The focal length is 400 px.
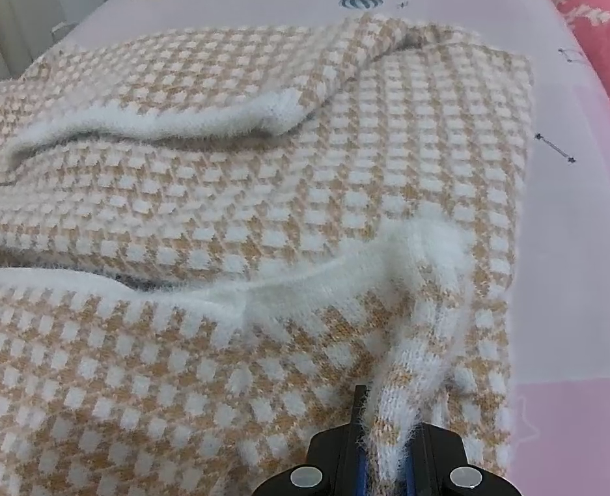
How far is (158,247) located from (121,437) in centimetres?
6.8

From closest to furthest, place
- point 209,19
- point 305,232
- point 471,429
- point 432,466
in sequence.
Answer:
point 432,466 < point 471,429 < point 305,232 < point 209,19

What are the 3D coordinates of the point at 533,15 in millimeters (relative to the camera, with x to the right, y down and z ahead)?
(191, -225, 281)

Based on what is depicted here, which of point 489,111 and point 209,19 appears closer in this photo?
point 489,111

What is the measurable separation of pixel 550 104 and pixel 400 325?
19.3cm

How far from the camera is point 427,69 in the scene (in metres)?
0.19

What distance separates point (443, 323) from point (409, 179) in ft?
0.22

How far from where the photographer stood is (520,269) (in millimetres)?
147

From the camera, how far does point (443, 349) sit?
98mm

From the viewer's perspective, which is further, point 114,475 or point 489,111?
point 489,111

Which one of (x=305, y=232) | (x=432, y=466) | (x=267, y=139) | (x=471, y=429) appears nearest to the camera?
(x=432, y=466)

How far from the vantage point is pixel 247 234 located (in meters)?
0.14

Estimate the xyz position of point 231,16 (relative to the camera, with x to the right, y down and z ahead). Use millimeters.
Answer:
(-82, -225, 341)

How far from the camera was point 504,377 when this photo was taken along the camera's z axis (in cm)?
11.6

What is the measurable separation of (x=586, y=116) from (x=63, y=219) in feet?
0.95

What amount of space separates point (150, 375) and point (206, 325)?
0.094ft

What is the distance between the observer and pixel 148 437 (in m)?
0.12

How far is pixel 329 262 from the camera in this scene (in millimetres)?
129

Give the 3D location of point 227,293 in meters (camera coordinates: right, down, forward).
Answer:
(-0.026, 0.014, 0.130)

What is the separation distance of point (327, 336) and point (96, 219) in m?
0.11

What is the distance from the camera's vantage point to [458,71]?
0.620ft

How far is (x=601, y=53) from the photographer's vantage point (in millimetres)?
245

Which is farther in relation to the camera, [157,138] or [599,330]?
[157,138]
